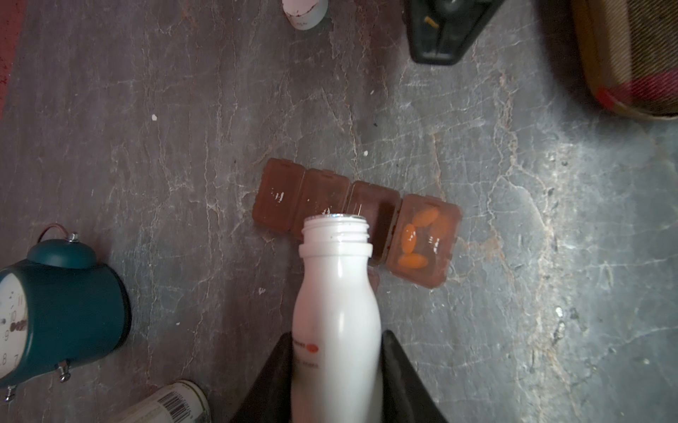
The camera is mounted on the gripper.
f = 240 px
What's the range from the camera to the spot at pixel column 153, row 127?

About 0.22 m

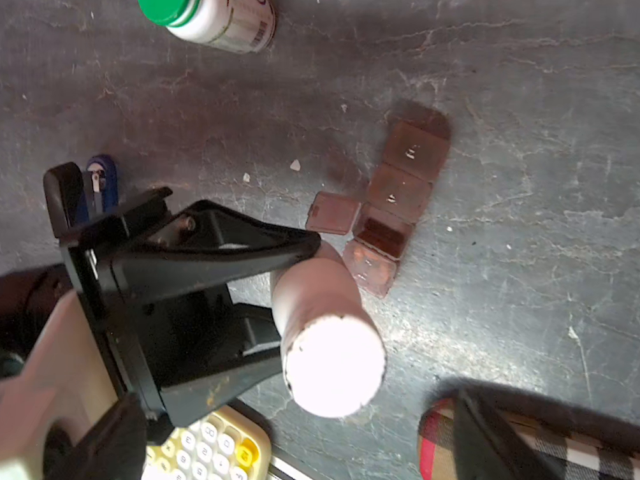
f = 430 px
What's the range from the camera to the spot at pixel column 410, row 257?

About 0.33 m

